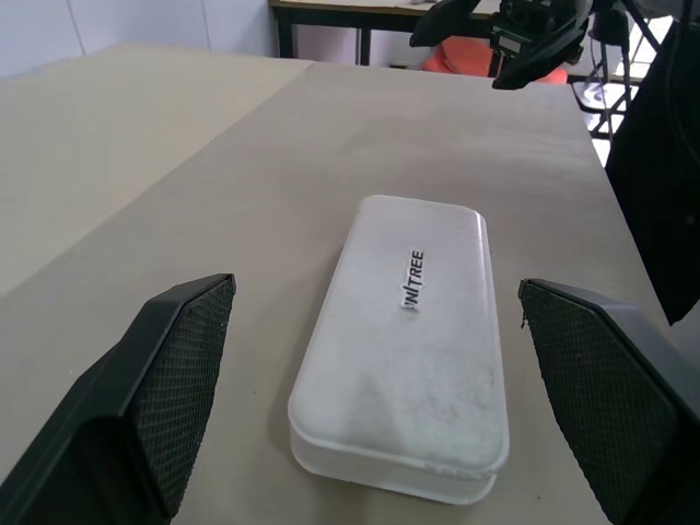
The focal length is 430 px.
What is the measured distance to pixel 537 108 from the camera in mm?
568

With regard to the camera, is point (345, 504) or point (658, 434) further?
point (345, 504)

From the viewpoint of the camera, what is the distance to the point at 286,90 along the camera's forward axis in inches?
23.84

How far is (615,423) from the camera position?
6.7cm

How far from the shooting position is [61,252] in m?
0.30

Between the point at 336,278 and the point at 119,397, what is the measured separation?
0.537 ft

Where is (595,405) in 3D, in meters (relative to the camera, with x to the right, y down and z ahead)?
(0.042, 0.024, 0.072)

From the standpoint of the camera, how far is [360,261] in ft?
0.75

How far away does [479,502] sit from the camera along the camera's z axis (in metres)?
0.15

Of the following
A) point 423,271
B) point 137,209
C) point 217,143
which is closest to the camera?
point 423,271

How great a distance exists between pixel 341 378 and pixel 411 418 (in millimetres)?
31

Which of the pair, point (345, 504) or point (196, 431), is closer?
point (196, 431)

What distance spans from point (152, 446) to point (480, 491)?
0.13 meters

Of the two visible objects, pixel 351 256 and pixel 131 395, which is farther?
pixel 351 256

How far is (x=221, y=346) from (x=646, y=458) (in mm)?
79

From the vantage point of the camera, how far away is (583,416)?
7.6 centimetres

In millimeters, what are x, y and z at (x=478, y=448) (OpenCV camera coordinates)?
(44, 63, 146)

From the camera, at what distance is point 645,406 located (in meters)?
0.06

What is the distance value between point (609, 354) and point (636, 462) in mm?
16

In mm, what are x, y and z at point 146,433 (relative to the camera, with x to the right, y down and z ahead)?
(-28, 24, 60)

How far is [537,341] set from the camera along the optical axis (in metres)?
0.10

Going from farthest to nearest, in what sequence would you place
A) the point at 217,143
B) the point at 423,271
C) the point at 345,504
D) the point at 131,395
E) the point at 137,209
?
the point at 217,143 → the point at 137,209 → the point at 423,271 → the point at 345,504 → the point at 131,395

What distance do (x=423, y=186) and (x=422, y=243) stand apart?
0.459 feet
